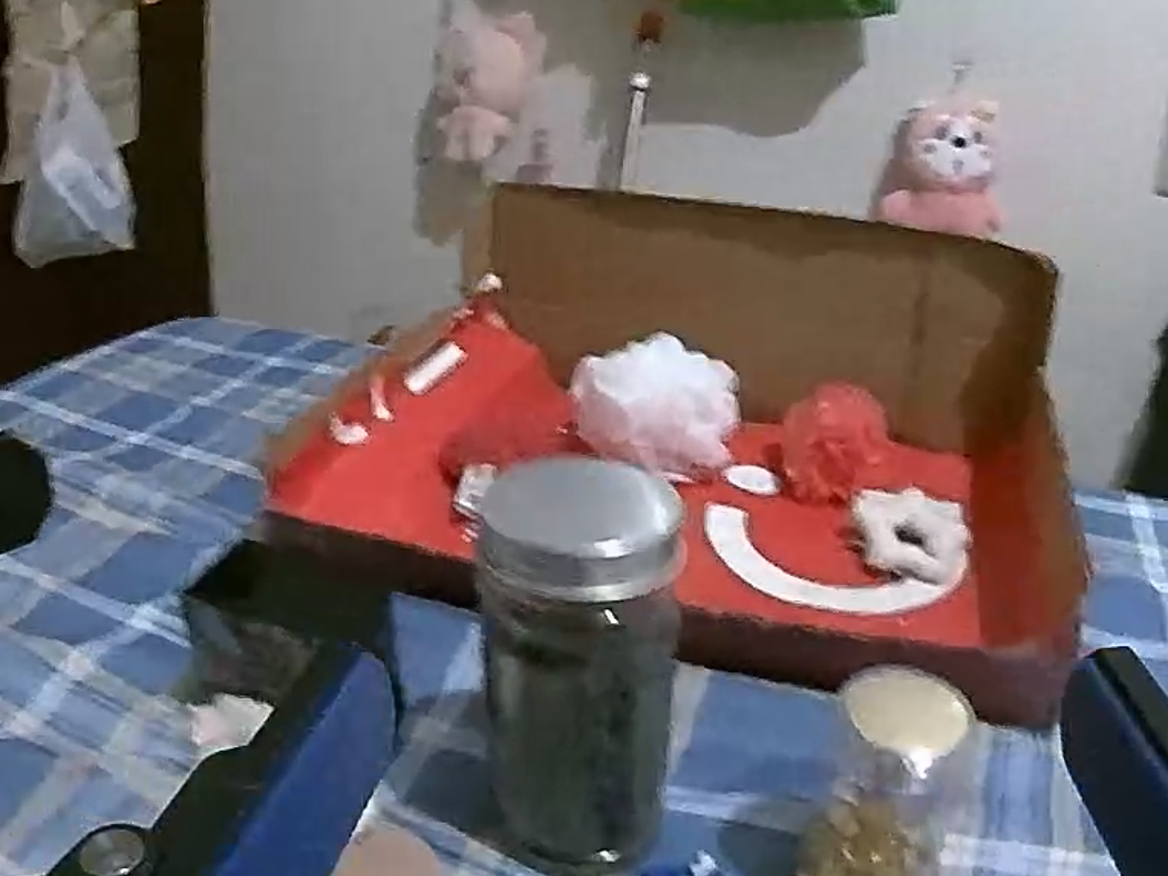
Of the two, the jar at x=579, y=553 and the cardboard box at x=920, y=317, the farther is the cardboard box.
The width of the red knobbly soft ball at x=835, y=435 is 6.1 cm.
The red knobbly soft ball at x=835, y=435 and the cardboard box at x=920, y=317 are 10.5 cm apart.
